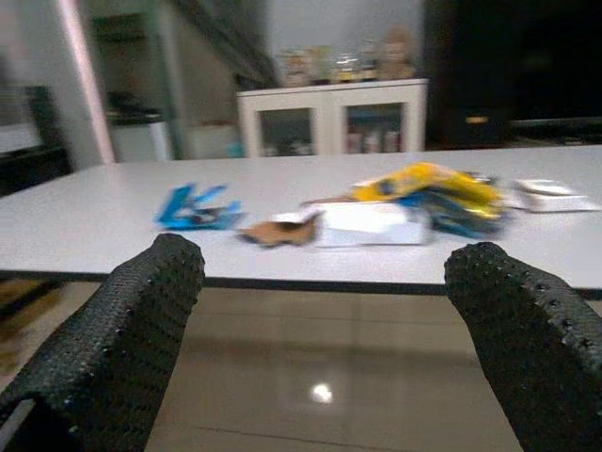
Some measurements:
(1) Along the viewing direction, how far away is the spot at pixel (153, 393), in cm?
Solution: The camera is 7.3 centimeters from the spot at pixel (153, 393).
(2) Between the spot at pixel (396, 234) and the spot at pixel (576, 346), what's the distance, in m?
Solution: Best guess: 0.430 meters.
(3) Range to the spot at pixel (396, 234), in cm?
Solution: Roughly 48.5 centimeters.
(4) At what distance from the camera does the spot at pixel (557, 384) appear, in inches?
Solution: The depth is 2.5 inches.
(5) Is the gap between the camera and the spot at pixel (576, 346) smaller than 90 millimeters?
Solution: Yes.
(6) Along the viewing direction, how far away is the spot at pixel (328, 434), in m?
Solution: Estimated at 1.005 meters.
